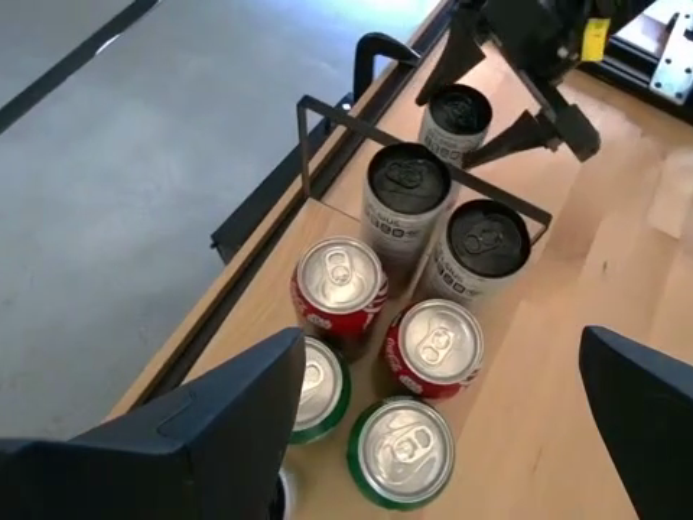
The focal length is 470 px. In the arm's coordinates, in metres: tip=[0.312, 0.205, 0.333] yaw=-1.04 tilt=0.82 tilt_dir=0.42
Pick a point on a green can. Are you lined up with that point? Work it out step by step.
Green can: at (327, 380)
Going straight down, the gripper lands at: (378, 434)
Error right in the picture ≈ -0.032 m
Error up in the picture ≈ 0.029 m
Picture right, in the arm's axes = (cos(yaw), sin(yaw)) = (cos(-1.04), sin(-1.04)) = (0.506, -0.862)
Picture up, in the arm's axes = (-sin(yaw), cos(yaw)) = (0.862, 0.506)
Move = error right × picture right + error up × picture up = -0.032 × (0.506, -0.862) + 0.029 × (0.862, 0.506) = (0.009, 0.042) m
Goal = tip + move = (0.312, 0.205) + (0.009, 0.042) = (0.321, 0.247) m
Length of the move = √(0.009² + 0.042²) = 0.043 m
Lined up (within 0.02 m)? 0.043 ≥ 0.02, so no
